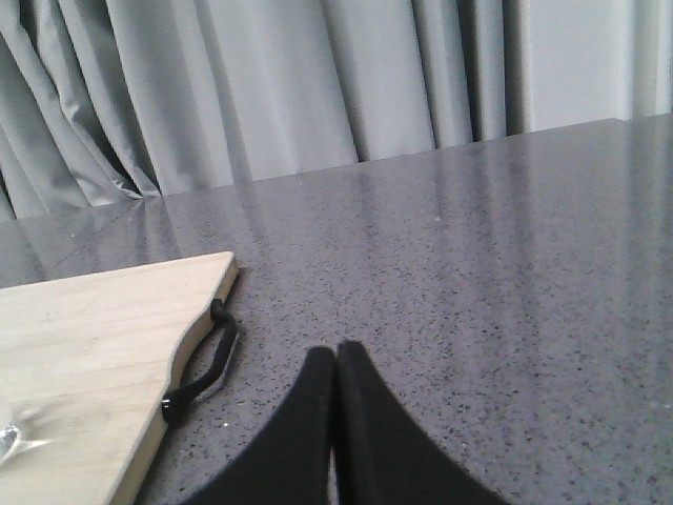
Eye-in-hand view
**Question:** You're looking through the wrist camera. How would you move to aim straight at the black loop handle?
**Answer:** 8.3 cm left and 9.8 cm down.

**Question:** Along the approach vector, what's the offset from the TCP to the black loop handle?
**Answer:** 12.1 cm.

